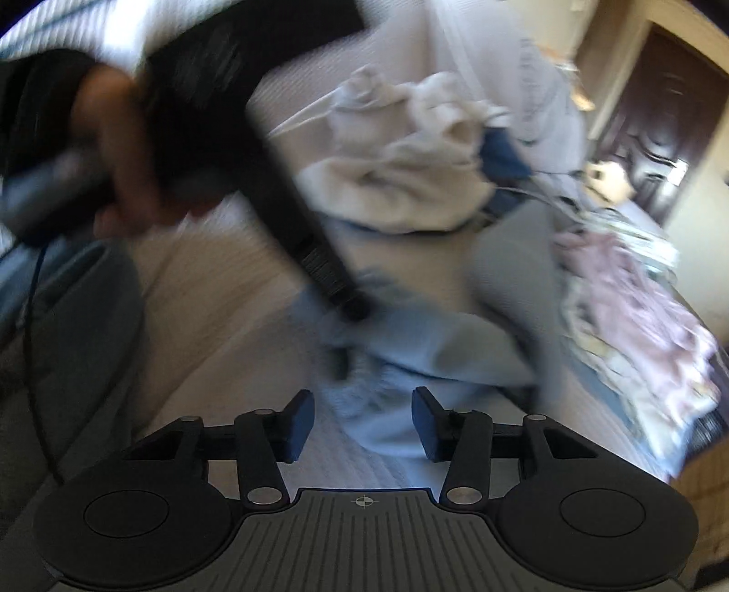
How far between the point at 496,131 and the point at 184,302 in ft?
1.75

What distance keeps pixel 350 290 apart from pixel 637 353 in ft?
0.91

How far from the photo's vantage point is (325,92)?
1.092 ft

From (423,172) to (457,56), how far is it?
35.5 cm

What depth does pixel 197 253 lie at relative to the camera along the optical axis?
0.26m

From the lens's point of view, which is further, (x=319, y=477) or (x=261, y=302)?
(x=261, y=302)

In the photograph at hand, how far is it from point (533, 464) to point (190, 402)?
19.6 cm

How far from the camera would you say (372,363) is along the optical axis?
20.7 centimetres

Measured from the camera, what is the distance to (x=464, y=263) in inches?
13.94

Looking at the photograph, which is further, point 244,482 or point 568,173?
point 568,173

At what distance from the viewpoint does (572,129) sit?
1.08 metres

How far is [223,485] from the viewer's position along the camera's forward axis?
0.17 meters

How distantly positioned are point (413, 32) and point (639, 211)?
1532 millimetres

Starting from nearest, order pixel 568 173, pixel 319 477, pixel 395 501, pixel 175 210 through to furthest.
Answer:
pixel 395 501 < pixel 175 210 < pixel 319 477 < pixel 568 173

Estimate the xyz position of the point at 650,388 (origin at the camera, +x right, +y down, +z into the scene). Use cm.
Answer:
(26.8, 6.9, 23.4)

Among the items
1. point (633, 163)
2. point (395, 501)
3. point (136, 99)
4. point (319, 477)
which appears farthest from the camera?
point (633, 163)

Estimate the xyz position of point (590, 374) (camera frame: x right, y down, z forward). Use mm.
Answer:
(215, 56, 274)

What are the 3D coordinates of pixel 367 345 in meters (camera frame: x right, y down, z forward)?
(0.000, 0.018, 0.207)

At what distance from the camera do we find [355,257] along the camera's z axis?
0.33 m

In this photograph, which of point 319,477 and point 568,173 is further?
point 568,173

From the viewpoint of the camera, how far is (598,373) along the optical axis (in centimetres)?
27.2

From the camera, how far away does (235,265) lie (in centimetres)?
26.3

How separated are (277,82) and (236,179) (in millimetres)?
281
